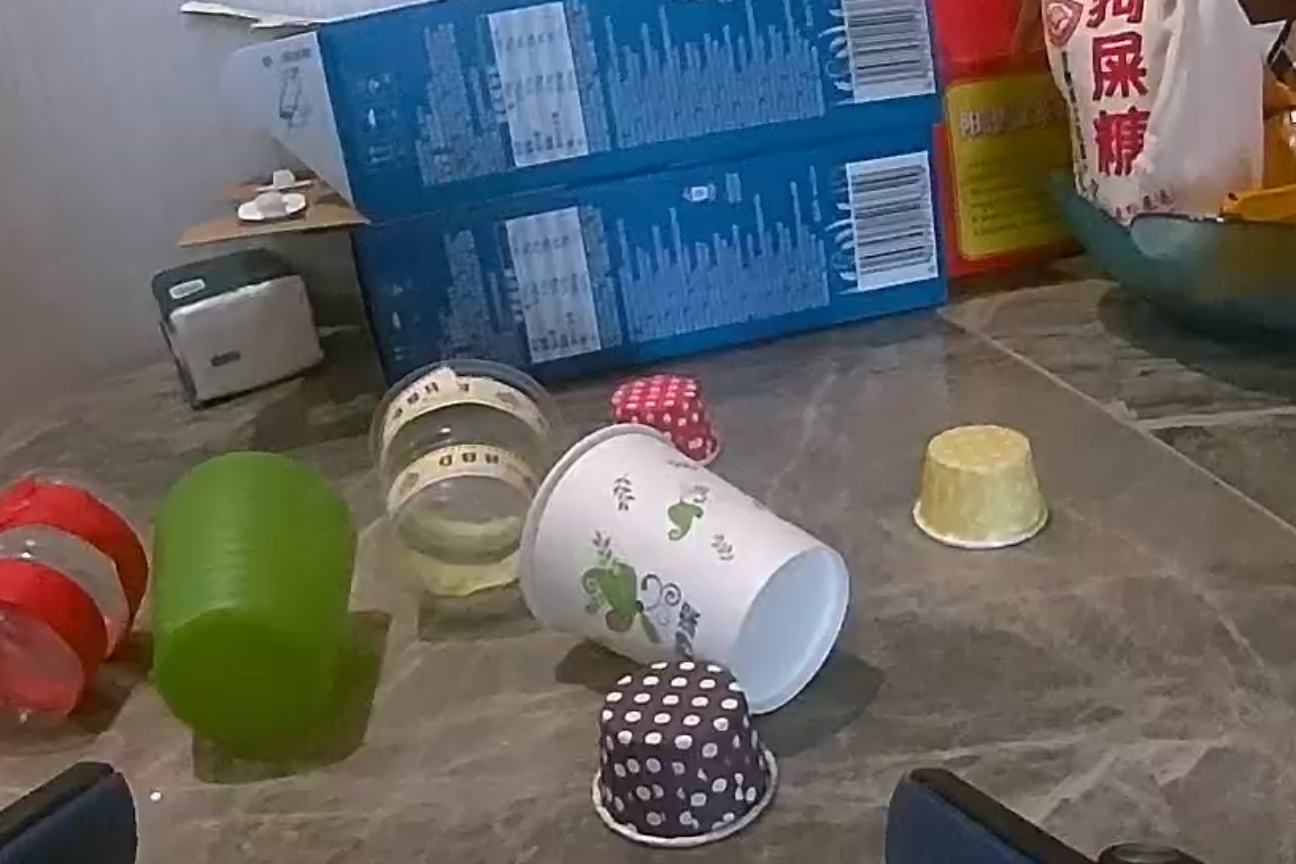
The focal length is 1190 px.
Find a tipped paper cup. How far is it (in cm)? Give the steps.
Position in the image: (678, 556)
Endpoints: (537, 488), (818, 673)
Apparent size = √((818 - 537)² + (673 - 488)²) = 336 px
Physical size ≈ 10.0 cm
Distance from the camera = focal length × physical size / apparent size = 1190 × 10.0 / 336 = 35.4 cm
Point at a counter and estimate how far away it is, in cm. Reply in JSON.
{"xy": [1242, 580], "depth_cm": 33.3}
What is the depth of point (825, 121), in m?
0.57
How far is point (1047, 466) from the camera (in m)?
0.43
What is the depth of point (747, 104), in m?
0.56
